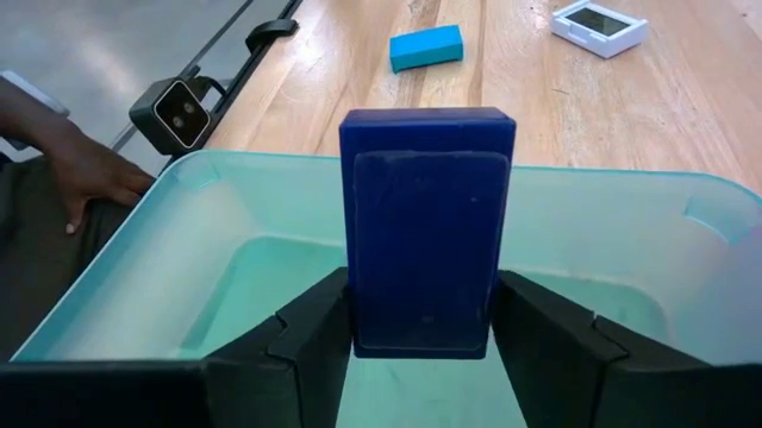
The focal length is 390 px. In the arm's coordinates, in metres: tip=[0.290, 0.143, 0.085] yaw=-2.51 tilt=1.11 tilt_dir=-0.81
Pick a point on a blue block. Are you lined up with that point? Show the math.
Blue block: at (430, 46)
Spot straight below the gripper: (420, 280)
Offset right in the picture ≈ 0.015 m
Offset up in the picture ≈ 0.261 m
Picture right, in the arm's axes = (cos(yaw), sin(yaw)) = (cos(-2.51), sin(-2.51)) = (-0.807, -0.590)
Picture up, in the arm's axes = (-sin(yaw), cos(yaw)) = (0.590, -0.807)
Move = offset right × picture right + offset up × picture up = 0.015 × (-0.807, -0.590) + 0.261 × (0.590, -0.807) = (0.142, -0.219) m
Target = tip + move = (0.290, 0.143) + (0.142, -0.219) = (0.432, -0.076) m
Distance to move = √(0.142² + (-0.219)²) = 0.261 m
Lined up (within 0.02 m)? 0.261 ≥ 0.02, so no
